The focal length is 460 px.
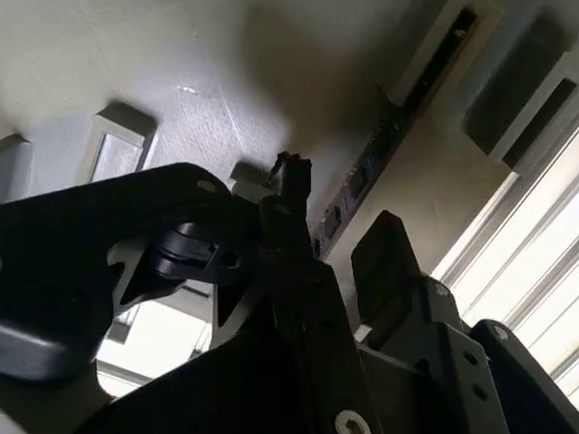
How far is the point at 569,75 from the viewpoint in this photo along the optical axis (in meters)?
0.12

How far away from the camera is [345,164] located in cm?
16.2

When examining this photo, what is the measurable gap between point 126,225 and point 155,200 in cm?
1.1

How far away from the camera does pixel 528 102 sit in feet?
0.42

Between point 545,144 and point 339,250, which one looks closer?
point 545,144

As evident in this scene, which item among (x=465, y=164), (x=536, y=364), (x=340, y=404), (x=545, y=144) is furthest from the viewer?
(x=465, y=164)

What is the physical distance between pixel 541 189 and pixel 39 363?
17.2 centimetres

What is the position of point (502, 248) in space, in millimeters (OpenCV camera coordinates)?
(88, 13, 184)

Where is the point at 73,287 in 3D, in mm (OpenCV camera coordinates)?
(-33, 11, 73)

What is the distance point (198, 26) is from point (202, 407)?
0.386ft

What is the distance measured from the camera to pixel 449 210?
0.17m

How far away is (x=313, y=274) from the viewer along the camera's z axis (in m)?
0.09

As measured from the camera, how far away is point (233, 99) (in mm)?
154

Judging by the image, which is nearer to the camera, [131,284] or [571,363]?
[131,284]

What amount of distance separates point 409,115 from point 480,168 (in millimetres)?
42

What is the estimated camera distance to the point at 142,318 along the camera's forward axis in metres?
0.21

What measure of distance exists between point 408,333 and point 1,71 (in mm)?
150

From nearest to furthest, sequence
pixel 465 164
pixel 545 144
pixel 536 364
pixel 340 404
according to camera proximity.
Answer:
1. pixel 340 404
2. pixel 536 364
3. pixel 545 144
4. pixel 465 164

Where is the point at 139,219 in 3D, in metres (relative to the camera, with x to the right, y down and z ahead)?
(-0.030, 0.001, 0.093)

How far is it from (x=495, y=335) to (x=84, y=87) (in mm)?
144

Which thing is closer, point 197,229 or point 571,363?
point 197,229

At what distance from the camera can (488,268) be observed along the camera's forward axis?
0.19m

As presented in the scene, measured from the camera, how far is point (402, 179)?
0.16m
